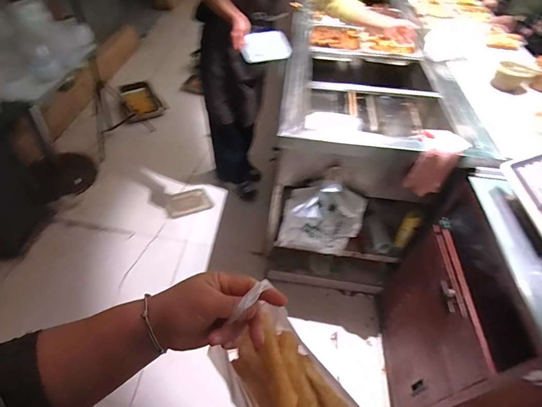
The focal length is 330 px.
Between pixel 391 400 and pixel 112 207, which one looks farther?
pixel 112 207

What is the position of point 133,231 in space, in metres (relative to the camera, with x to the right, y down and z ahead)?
(-0.757, 0.154, 1.716)

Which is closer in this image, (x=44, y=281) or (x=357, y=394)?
(x=357, y=394)

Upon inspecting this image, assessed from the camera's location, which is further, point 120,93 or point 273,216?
point 120,93

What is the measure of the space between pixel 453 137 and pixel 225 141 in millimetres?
1157

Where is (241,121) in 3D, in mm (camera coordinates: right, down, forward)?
(-160, -425, 1687)

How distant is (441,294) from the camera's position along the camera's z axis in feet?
3.555

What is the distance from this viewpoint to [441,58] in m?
1.515

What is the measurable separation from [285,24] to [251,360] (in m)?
1.609

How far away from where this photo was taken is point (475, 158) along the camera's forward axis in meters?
1.079

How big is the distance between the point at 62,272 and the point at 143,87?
60.29 inches

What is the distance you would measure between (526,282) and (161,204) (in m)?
1.594

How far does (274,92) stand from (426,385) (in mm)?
1410

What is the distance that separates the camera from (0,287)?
4.513 feet

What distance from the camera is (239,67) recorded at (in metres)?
1.476

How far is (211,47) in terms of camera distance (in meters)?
1.464

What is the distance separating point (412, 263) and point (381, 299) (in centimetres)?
27.3

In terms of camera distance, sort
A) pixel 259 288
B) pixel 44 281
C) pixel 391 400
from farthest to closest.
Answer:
pixel 44 281 → pixel 391 400 → pixel 259 288

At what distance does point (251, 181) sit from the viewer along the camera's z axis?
2052mm

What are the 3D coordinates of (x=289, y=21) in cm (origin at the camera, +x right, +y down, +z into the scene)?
(8.5, -92.2, 167.7)

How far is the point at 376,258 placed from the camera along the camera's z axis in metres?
1.462

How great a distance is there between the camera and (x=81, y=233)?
163.7 cm

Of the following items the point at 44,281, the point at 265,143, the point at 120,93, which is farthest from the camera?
the point at 120,93
